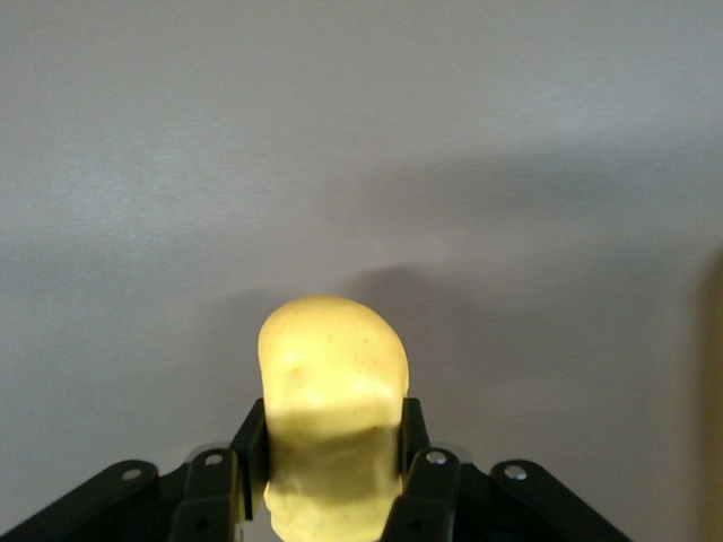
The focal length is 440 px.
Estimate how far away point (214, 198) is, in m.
0.206
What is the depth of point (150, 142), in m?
0.202
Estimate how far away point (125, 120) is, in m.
0.200
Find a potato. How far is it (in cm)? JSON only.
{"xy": [332, 395], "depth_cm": 13.8}
